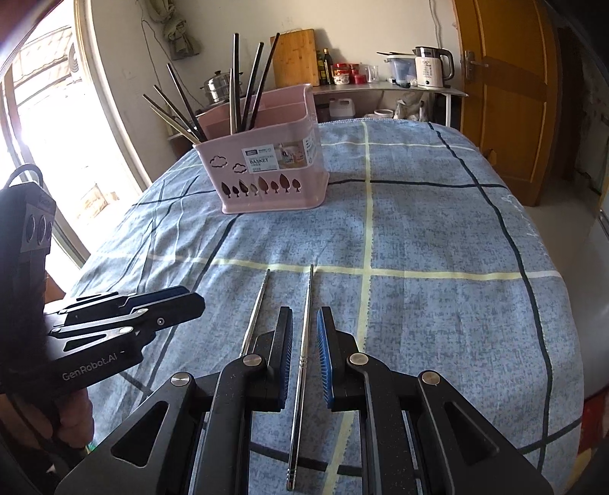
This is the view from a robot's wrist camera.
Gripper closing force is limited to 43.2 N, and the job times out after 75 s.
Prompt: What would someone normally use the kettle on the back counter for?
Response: Boiling water

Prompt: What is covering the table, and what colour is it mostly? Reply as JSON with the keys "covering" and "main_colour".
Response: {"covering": "cloth", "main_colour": "blue-grey"}

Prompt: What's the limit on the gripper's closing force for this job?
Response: 43.2 N

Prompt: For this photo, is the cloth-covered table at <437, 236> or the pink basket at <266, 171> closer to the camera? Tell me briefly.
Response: It looks like the cloth-covered table is nearer.

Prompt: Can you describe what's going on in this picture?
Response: Black gripper jaws reach over a table covered with a blue-grey checked cloth, where two thin sticks lie between them. A pink plastic basket holding more sticks stands further back, and another gripper marked GenRobot.AI comes in from the left. Behind the table are a counter with kitchen items and an open wooden door.

